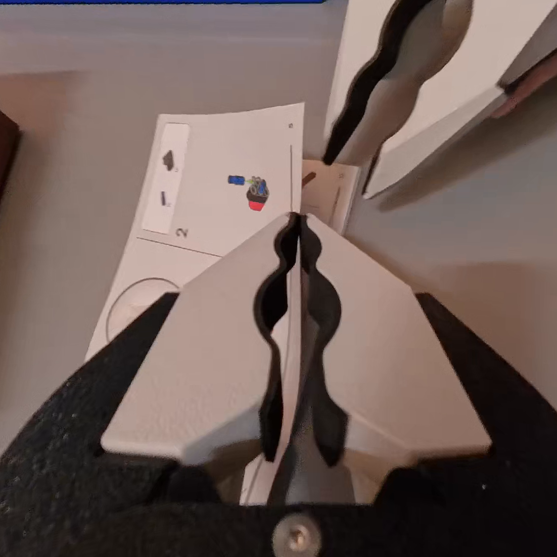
* **foreground pick, the spot at pixel <495, 396> vs the spot at pixel <54, 46>:** The spot at pixel <495, 396>.
* **the spot at pixel <38, 205> or the spot at pixel <544, 48> nearer camera:** The spot at pixel <544, 48>.
* **the spot at pixel <139, 235> camera depth:** 0.22 meters.
* **the spot at pixel <213, 380> z distance from camera:** 0.08 meters.
* **camera depth of the spot at pixel <452, 189>:** 0.20 meters.
